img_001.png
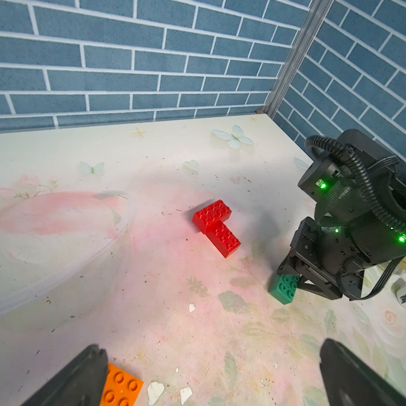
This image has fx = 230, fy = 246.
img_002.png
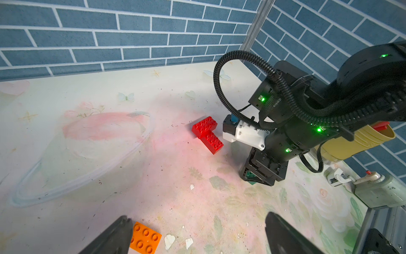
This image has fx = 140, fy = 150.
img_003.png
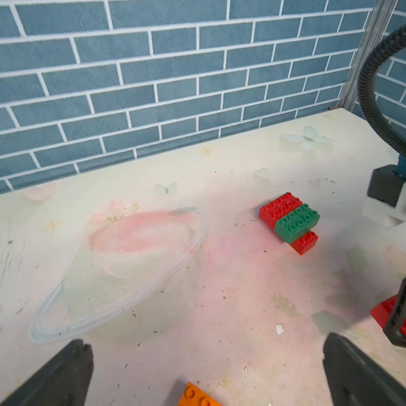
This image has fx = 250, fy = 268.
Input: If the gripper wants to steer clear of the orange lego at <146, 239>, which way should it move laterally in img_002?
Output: right
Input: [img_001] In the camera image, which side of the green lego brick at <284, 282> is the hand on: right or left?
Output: left
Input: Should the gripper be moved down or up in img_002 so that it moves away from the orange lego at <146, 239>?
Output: up
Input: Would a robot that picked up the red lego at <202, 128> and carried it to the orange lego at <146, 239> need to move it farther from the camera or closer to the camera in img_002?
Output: closer
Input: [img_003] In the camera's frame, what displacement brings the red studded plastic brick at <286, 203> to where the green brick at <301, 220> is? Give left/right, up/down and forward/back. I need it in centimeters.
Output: right 1.4cm; down 2.2cm; back 2.3cm
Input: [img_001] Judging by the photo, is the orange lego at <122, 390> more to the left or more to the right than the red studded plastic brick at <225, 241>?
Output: left
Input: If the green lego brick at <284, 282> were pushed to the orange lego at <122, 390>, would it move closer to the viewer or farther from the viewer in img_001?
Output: closer
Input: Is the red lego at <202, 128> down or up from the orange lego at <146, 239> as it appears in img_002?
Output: up
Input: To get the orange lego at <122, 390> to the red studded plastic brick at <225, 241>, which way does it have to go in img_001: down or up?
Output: up
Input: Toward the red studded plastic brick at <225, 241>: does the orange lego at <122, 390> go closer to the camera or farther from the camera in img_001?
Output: farther
